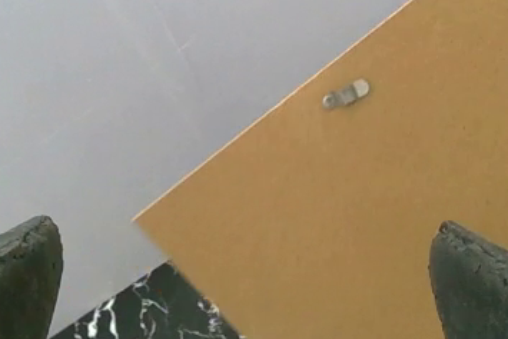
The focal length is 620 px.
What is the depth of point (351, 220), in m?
0.307
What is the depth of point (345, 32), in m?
0.697
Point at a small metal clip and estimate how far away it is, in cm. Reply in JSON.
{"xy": [355, 90], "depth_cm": 28.4}
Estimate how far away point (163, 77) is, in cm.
63.0
